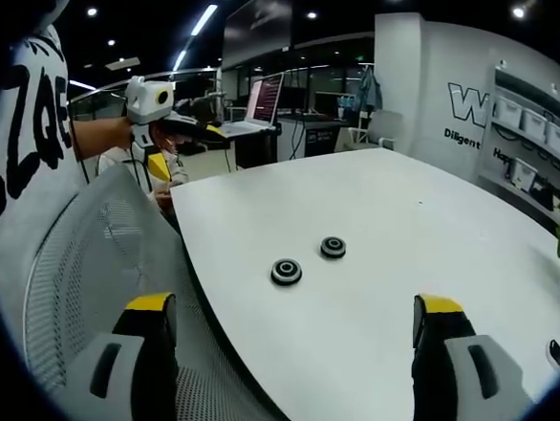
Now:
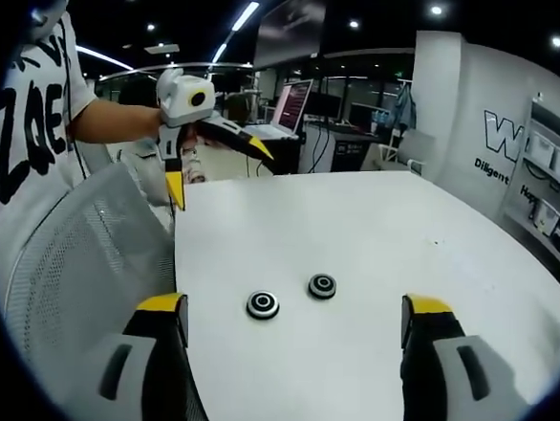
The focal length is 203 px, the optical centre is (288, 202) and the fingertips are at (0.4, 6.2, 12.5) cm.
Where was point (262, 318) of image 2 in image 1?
[288, 283]
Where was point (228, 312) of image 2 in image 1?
[255, 282]
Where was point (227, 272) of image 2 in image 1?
[243, 250]
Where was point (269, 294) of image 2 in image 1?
[291, 260]
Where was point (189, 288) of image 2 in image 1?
[210, 271]
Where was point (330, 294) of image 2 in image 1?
[341, 252]
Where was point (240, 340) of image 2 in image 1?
[273, 307]
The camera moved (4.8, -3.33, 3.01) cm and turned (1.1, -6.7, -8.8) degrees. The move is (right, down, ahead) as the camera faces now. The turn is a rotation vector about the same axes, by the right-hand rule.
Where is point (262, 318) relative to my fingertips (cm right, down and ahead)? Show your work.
Match in image 1: (288, 283)
Lens distortion: too large to triangulate
Depth by eye: about 23.4 cm
Right of the camera: about -3.4 cm
Down from the camera: about 15.2 cm
From the fingertips = (right, down, depth) - fingertips = (-3.4, 15.2, 23.4) - (0.4, 6.2, 12.5) = (-3.8, 9.0, 10.9) cm
Between the fingers? no
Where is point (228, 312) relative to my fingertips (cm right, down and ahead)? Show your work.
Match in image 1: (255, 282)
Lens distortion: too large to triangulate
Depth by eye: about 24.0 cm
Right of the camera: about -8.2 cm
Down from the camera: about 15.0 cm
From the fingertips = (right, down, depth) - fingertips = (-8.2, 15.0, 24.0) - (0.4, 6.2, 12.5) = (-8.6, 8.8, 11.5) cm
Between the fingers? no
